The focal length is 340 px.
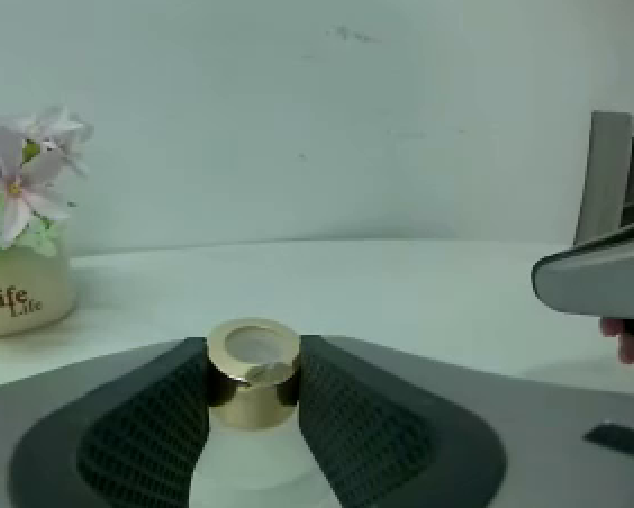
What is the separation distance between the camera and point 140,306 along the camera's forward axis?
0.287 metres

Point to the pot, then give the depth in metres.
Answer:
(5, 297), 0.190 metres

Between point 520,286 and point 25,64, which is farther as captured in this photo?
point 520,286

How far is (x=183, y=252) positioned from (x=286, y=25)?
0.330 m

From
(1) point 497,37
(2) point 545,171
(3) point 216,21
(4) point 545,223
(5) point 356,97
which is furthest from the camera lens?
(4) point 545,223

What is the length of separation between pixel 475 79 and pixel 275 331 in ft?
2.170

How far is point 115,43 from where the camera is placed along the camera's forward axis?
28.8 cm

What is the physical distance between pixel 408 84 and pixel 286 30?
0.738 ft

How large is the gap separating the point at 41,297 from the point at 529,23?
0.981m

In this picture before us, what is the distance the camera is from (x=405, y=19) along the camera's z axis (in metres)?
0.463

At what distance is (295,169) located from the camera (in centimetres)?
45.8

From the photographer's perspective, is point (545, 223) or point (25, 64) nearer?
point (25, 64)

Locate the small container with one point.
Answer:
(250,500)

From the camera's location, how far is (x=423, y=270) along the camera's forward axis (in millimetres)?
435

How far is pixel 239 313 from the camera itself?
0.306m

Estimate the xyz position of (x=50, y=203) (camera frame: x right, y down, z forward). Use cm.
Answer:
(-16.8, -2.5, 17.3)

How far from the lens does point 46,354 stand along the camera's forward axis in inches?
8.02

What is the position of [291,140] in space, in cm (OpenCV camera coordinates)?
(-3.2, -15.2, 44.0)

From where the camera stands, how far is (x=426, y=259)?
47.4 cm
